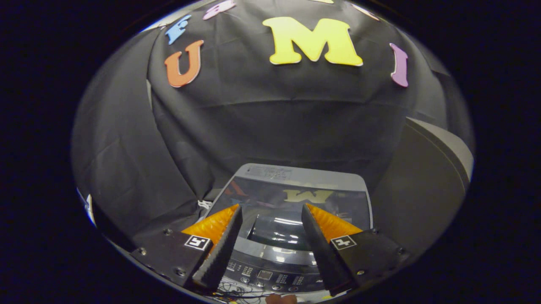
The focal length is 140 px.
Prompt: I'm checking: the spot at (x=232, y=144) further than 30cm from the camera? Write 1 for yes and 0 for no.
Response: 1

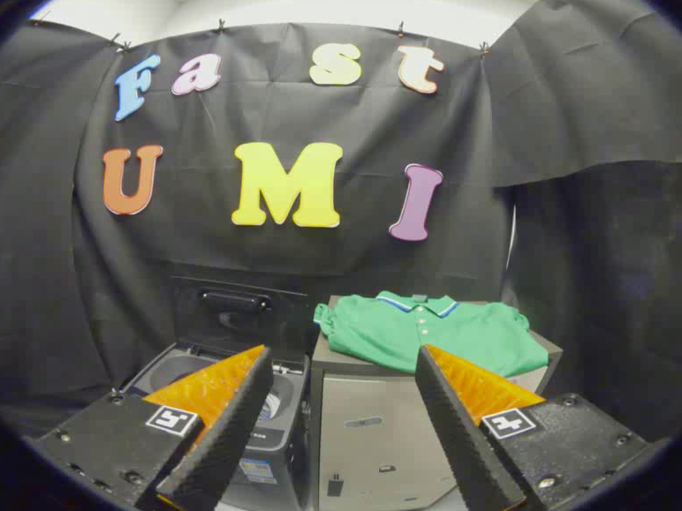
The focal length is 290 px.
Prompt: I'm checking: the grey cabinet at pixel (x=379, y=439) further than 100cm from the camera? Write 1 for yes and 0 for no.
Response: 0

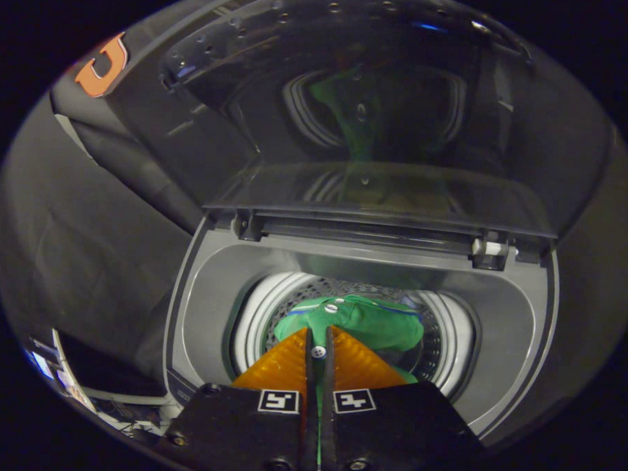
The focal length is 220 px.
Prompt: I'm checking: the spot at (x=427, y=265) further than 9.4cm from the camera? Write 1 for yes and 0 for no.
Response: 1

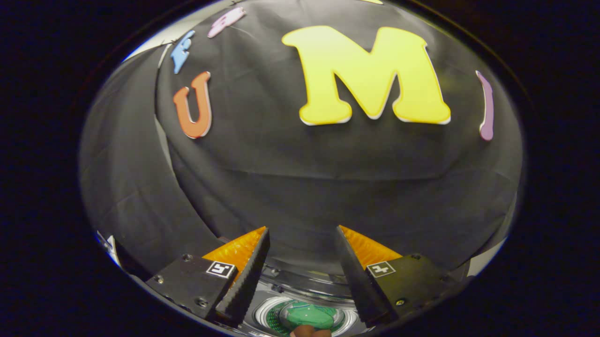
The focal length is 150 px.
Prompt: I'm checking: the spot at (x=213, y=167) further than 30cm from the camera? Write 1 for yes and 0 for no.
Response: 1

